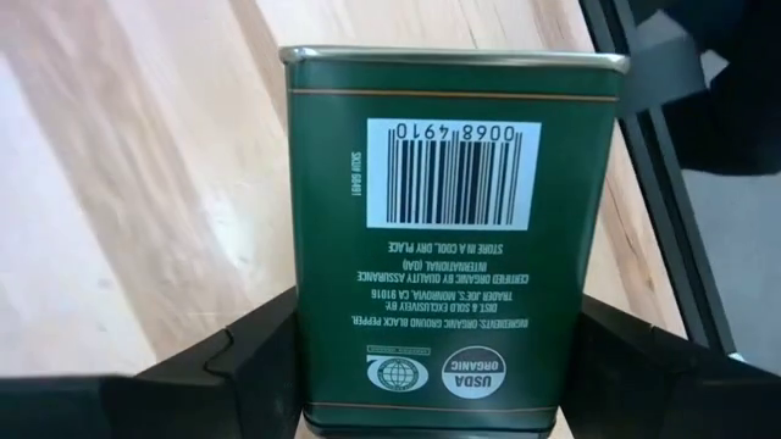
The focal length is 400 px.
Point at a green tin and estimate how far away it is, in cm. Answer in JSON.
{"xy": [452, 139], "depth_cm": 6.4}
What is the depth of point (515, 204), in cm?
6.8
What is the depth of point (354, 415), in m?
0.083
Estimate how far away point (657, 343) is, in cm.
6.8
